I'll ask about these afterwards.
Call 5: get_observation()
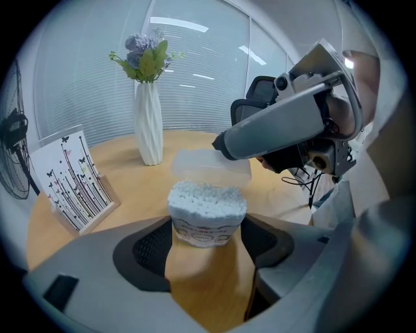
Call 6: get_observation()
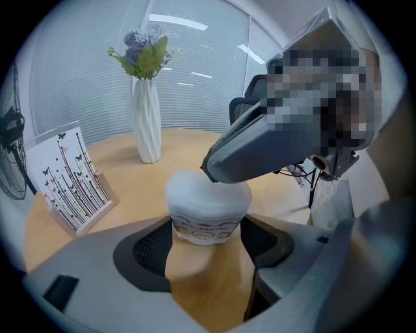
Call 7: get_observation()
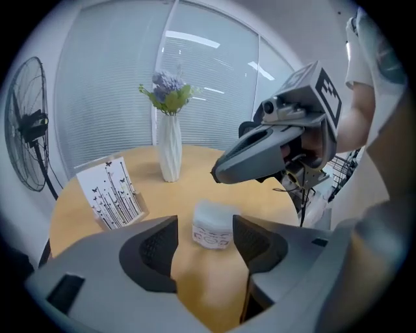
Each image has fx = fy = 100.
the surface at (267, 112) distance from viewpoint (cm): 11.4
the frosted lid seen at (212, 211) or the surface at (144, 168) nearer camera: frosted lid seen at (212, 211)
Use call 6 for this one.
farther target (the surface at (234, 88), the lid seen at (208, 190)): surface at (234, 88)
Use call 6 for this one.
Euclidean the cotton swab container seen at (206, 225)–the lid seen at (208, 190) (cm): 2.9
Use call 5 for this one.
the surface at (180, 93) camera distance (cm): 69.8
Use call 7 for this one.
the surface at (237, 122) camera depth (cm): 105.3
